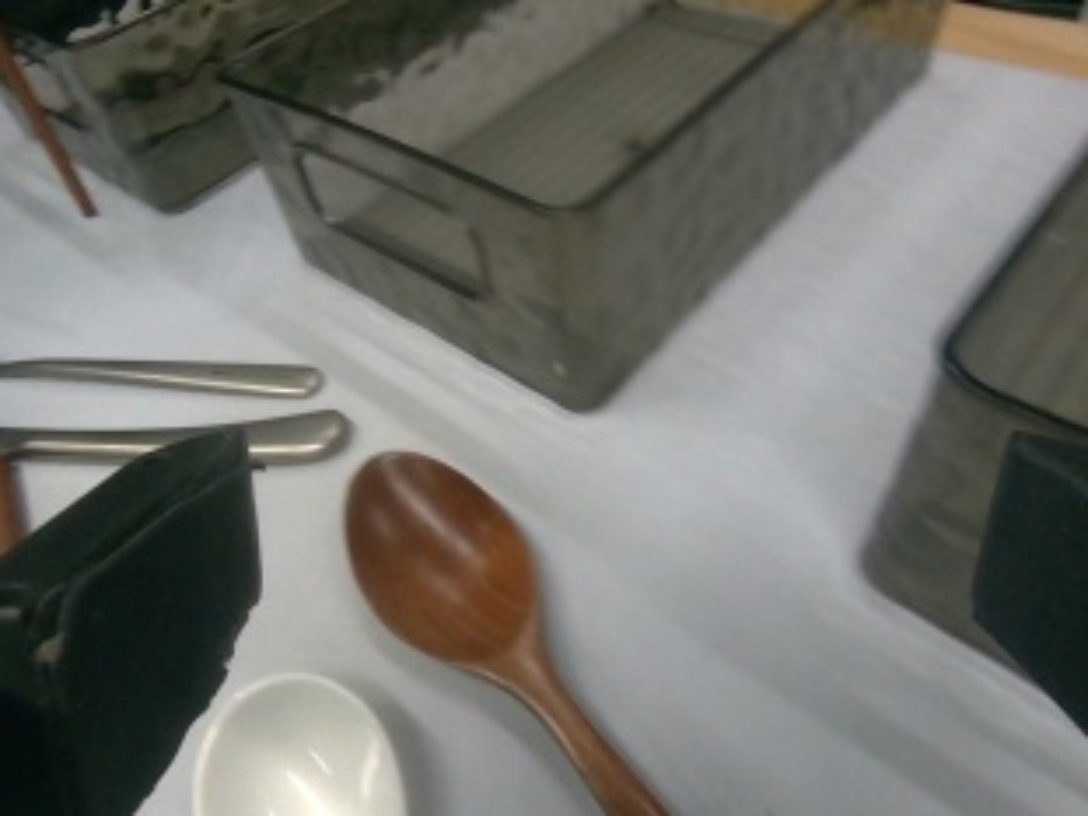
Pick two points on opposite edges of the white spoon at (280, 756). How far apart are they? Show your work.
Real span ≈ 4.0 cm
Edges: (201, 756), (393, 756)
Apparent span = 393 − 201 = 192 px
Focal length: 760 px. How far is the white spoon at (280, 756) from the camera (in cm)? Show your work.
Depth = focal length × real span / apparent span = 760 × 4.0 / 192 = 15.8 cm
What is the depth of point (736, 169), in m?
0.23
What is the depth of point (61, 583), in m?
0.06
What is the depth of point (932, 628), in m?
0.18
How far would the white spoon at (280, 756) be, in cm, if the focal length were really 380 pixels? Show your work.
Depth = focal length × real span / apparent span = 380 × 4.0 / 192 = 7.9 cm
